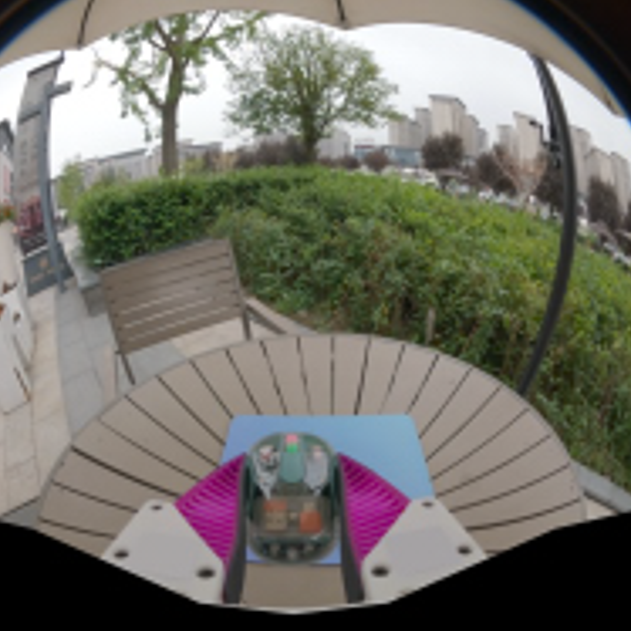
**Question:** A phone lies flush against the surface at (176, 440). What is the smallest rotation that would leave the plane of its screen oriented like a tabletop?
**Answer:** 0°

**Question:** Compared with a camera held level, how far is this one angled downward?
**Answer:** 27°

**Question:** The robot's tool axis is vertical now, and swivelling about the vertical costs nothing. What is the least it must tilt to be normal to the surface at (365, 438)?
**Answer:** 1°

